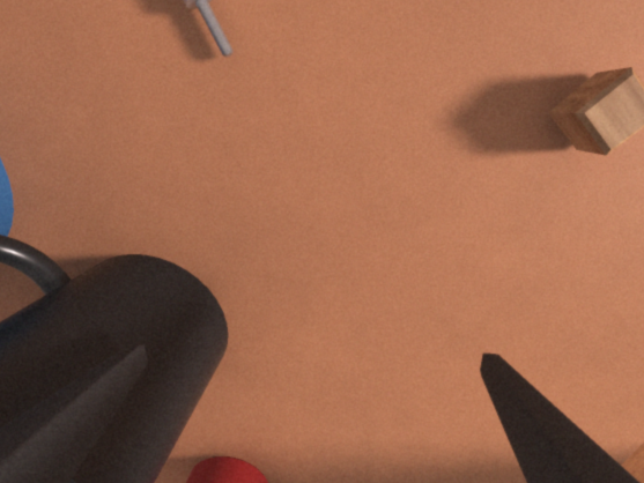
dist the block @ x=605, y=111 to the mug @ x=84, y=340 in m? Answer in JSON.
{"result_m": 0.172}
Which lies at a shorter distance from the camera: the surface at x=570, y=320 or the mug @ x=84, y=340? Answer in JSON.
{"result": "mug @ x=84, y=340"}
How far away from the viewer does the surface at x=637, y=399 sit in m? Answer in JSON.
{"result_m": 0.153}
